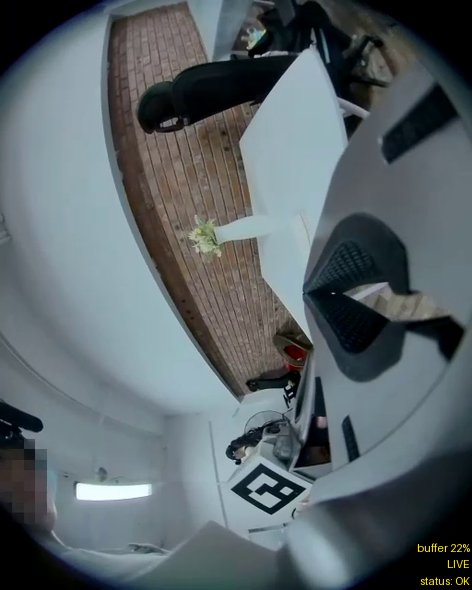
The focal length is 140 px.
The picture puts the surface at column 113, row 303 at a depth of 0.85m.
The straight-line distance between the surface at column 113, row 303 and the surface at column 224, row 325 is 0.97m.
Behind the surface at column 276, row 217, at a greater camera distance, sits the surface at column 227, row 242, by 0.44m.
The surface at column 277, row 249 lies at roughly 0.56m from the camera.
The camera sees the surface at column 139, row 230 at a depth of 0.76m.
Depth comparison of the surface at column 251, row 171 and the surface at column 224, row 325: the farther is the surface at column 224, row 325.
